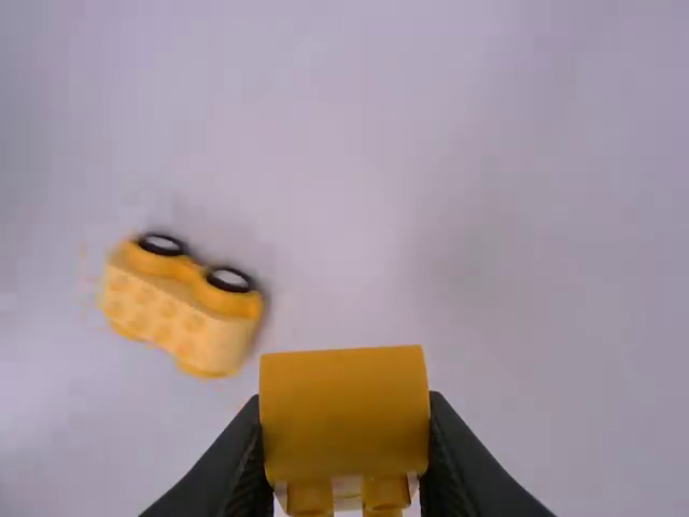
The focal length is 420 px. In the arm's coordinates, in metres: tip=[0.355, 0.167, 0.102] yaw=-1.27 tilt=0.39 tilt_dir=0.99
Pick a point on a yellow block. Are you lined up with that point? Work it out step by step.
Yellow block: pixel (345, 416)
Where the gripper would land: (348, 418)
Error right in the image ≈ 0.004 m
Error up in the image ≈ 0.010 m
Image right, in the arm's axes = (cos(yaw), sin(yaw)) = (cos(-1.27), sin(-1.27)) = (0.296, -0.955)
Image up, in the arm's axes = (-sin(yaw), cos(yaw)) = (0.955, 0.296)
Move = error right × image right + error up × image up = 0.004 × (0.296, -0.955) + 0.010 × (0.955, 0.296) = (0.011, -0.001) m
New position = tip + move = (0.355, 0.167) + (0.011, -0.001) = (0.366, 0.166) m
Distance to move = √(0.011² + (-0.001)²) = 0.011 m
Lined up (within 0.02 m)? 0.011 < 0.02, so yes
